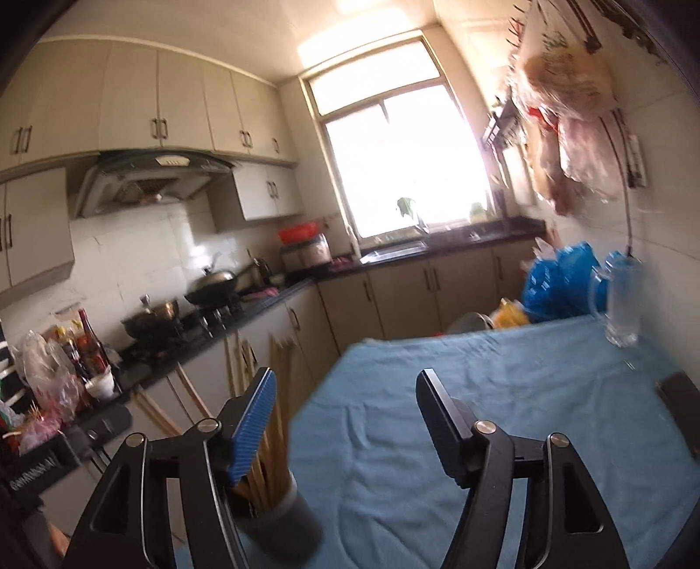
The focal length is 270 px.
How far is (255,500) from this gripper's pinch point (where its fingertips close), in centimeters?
17.5

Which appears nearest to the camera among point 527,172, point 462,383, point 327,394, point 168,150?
point 462,383

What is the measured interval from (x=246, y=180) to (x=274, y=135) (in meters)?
0.541

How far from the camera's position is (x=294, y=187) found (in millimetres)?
2093

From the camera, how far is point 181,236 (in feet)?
4.657

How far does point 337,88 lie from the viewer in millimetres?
1809

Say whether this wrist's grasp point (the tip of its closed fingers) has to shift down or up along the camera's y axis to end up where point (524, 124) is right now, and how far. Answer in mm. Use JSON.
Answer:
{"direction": "up", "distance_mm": 804}

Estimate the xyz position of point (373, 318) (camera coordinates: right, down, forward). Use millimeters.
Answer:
(180, 99, 1683)

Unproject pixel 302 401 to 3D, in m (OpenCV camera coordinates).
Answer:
(-0.240, 0.557, 1.436)

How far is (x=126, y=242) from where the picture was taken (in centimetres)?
107.0

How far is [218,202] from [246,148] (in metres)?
0.416

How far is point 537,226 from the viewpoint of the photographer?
116.8 centimetres

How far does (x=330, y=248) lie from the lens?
7.290 feet

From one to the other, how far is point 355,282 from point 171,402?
3.989 feet

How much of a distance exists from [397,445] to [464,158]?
6.610 feet

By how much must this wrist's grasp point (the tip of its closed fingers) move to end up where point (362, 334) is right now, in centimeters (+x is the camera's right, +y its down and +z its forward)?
(11.6, 17.0, 163.0)

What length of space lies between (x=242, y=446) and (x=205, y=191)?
198.4 centimetres

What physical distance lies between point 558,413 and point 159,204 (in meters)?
1.896

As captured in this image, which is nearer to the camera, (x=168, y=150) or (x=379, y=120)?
(x=168, y=150)

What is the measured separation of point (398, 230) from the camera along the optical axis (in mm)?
2060

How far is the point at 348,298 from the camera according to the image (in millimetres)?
1707

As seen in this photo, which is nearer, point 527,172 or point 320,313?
point 527,172

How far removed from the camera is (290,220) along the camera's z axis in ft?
7.470

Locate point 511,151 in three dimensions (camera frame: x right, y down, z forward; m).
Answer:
(0.996, -0.905, 1.196)

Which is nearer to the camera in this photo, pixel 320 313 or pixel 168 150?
pixel 168 150

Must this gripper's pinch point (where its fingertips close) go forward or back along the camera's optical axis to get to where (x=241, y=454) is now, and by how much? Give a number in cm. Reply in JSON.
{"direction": "back", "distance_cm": 6.1}

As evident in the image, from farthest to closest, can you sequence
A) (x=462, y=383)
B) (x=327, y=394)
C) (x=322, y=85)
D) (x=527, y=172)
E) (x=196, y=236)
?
(x=322, y=85) → (x=196, y=236) → (x=527, y=172) → (x=327, y=394) → (x=462, y=383)
